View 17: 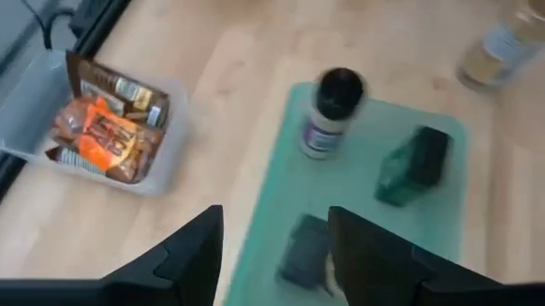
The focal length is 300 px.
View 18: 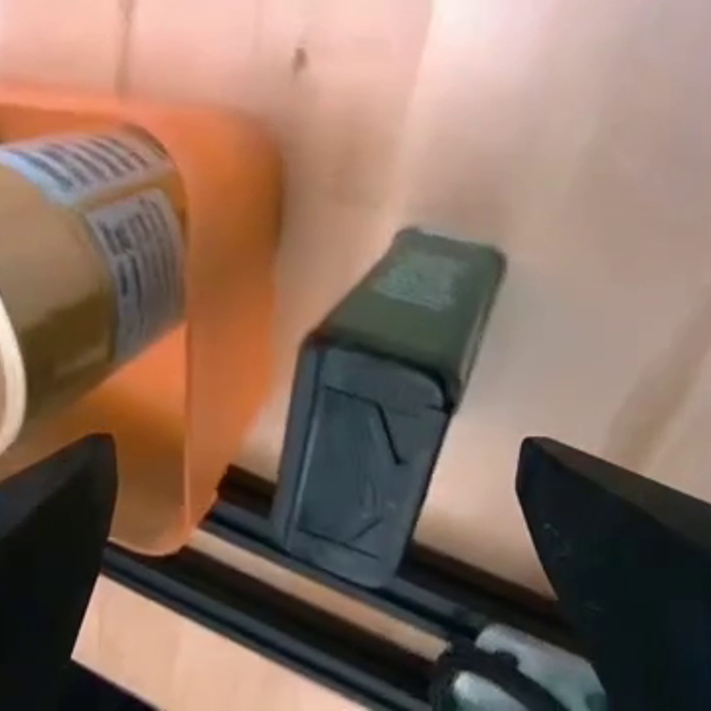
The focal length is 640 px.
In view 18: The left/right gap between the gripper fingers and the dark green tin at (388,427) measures 0.013 m to the right.
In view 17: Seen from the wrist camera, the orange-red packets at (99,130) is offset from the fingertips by 0.180 m to the left.
